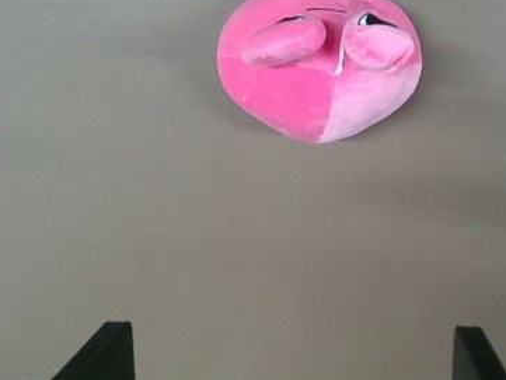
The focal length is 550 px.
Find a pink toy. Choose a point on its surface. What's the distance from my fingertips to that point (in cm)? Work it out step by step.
Where the fingertips would meet: at (293, 360), depth ≈ 16.4 cm
Pink toy: at (318, 56), depth ≈ 42.2 cm
Ahead = object depth - fingertip depth = 42.2 - 16.4 = 25.8 cm
Right of the fingertips ≈ 0.4 cm
Down from the fingertips ≈ -13.8 cm
Total distance = √(ahead² + right² + down²) = √(25.8² + 0.4² + (-13.8)²) = 29.3 cm
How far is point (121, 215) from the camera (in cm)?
62.3
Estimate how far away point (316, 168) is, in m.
0.602
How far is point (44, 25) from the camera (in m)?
0.571
